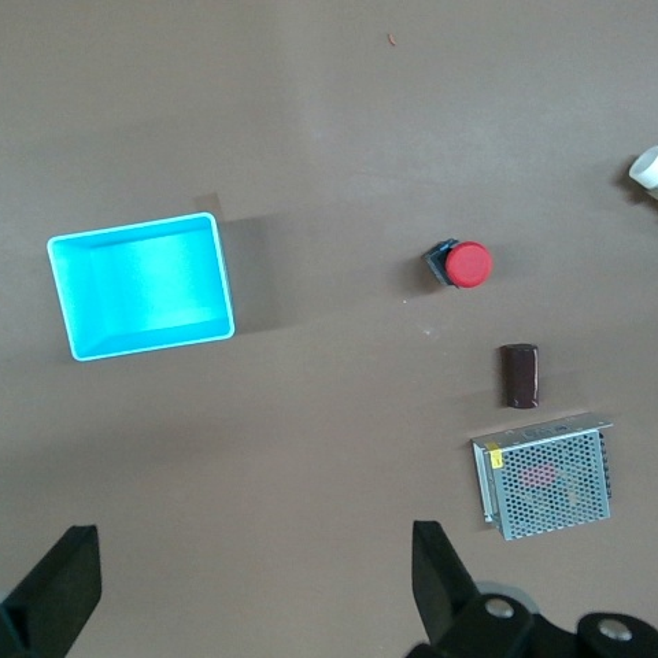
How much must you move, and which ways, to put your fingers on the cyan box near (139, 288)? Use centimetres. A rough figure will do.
Should be 14 cm to the left, 8 cm up and 36 cm forward.
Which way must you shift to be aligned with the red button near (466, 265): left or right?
I'm going with right.
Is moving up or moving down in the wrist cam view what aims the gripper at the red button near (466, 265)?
Camera frame says up.
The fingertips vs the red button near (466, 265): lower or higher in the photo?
In the photo, the fingertips appear lower than the red button near (466, 265).
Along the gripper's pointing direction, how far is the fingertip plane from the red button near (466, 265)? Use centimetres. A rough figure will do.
The red button near (466, 265): 29 cm.
